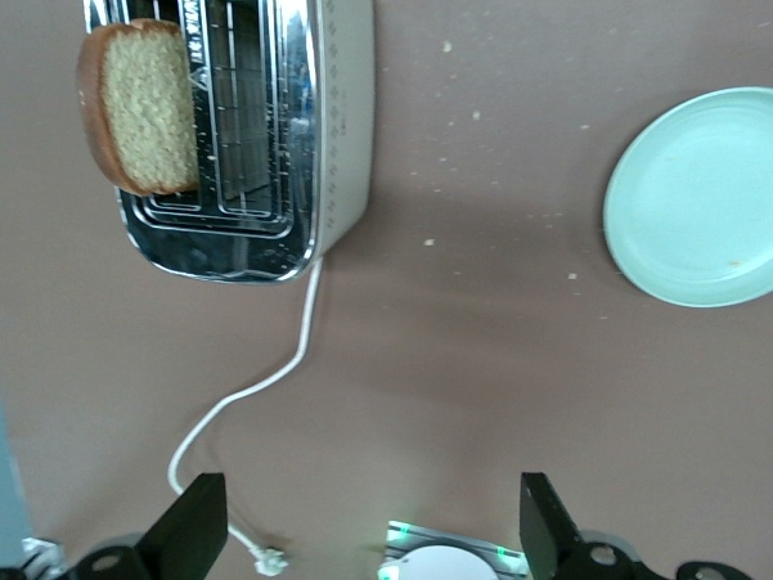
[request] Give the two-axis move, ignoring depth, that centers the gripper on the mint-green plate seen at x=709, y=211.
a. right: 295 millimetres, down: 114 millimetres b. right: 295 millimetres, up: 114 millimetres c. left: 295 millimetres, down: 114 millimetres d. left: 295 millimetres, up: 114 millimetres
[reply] b.
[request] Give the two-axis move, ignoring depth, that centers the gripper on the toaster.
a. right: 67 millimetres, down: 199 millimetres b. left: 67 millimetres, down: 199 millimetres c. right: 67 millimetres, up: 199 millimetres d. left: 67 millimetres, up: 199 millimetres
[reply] d.
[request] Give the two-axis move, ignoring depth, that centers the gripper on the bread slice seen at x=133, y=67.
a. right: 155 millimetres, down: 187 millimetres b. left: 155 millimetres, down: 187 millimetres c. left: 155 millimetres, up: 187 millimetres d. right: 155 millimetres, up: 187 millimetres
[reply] c.
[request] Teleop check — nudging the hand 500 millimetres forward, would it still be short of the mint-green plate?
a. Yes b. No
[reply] b.
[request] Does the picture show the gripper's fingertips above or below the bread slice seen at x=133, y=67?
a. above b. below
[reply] b.
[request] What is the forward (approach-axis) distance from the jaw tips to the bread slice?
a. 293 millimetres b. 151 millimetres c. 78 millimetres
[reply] b.
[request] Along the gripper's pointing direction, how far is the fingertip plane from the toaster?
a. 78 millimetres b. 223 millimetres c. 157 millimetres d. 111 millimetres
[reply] c.
